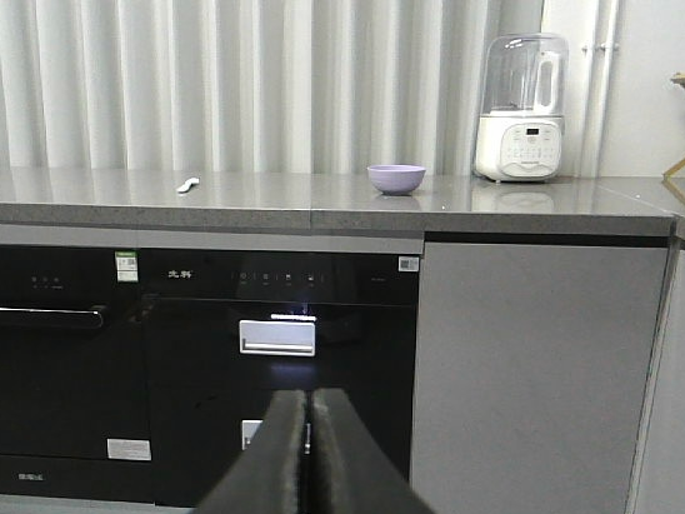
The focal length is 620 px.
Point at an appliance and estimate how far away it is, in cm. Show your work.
Pixel: (520, 125)
Endpoints: (517, 179), (526, 34)
Size in pixels = sqrt((526 - 517)^2 + (179 - 34)^2) = 145 px
Physical size ≈ 36.2 cm
Depth = focal length * physical size / size in pixels = 620 * 36.2 / 145 = 154.8 cm
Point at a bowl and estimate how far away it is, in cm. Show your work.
Pixel: (390, 178)
Endpoints: (370, 180), (421, 180)
Size in pixels = 421 - 370 = 51 px
Physical size ≈ 11.4 cm
Depth = focal length * physical size / size in pixels = 620 * 11.4 / 51 = 138.6 cm
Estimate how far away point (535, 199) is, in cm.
135.5
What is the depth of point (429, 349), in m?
1.31
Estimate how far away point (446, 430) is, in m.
1.31
